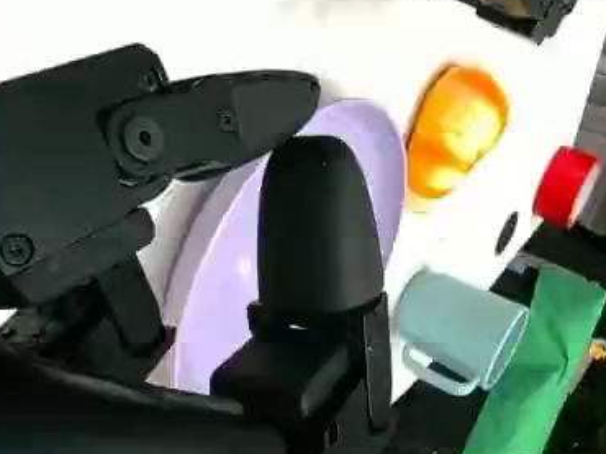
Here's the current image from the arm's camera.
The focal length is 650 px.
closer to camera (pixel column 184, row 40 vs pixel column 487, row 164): Pixel column 184, row 40
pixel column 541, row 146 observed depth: 29.1 inches
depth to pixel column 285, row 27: 11.4 inches
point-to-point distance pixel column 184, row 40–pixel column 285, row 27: 2.5 inches
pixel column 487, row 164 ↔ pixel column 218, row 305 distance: 14.4 inches
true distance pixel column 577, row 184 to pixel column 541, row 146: 3.4 inches
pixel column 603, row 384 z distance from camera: 161.2 inches
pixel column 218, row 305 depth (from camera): 12.7 inches
